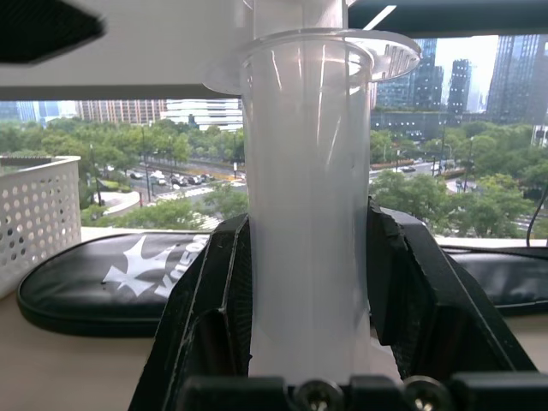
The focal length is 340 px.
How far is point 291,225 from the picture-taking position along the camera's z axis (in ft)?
0.281

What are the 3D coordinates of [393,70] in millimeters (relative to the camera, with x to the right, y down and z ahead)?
(35, -38, 94)

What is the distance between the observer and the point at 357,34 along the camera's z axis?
0.264 ft

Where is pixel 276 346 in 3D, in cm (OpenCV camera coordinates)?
(0.2, 4.0, 9.4)

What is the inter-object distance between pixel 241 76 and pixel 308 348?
3.01 inches

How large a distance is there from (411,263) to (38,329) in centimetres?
29.8

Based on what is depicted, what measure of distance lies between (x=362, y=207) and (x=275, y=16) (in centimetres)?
5.5

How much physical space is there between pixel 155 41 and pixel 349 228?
1.384 ft

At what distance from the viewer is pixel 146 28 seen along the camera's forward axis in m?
0.411

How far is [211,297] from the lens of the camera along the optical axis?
6.3 centimetres

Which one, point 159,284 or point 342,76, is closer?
point 342,76

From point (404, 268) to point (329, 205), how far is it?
24 mm

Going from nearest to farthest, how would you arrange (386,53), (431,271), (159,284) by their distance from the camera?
(431,271) < (386,53) < (159,284)

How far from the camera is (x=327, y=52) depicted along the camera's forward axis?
0.264 feet

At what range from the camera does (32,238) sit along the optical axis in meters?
0.309

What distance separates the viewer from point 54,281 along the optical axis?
28.7 cm

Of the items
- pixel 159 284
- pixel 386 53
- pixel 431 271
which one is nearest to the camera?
pixel 431 271

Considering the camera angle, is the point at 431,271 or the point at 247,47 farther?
the point at 247,47

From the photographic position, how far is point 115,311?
0.856 feet

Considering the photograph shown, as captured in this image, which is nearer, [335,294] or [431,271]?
[431,271]

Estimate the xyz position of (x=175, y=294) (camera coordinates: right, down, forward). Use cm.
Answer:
(-1.8, 1.8, 6.5)

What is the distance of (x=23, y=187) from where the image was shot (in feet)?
0.958
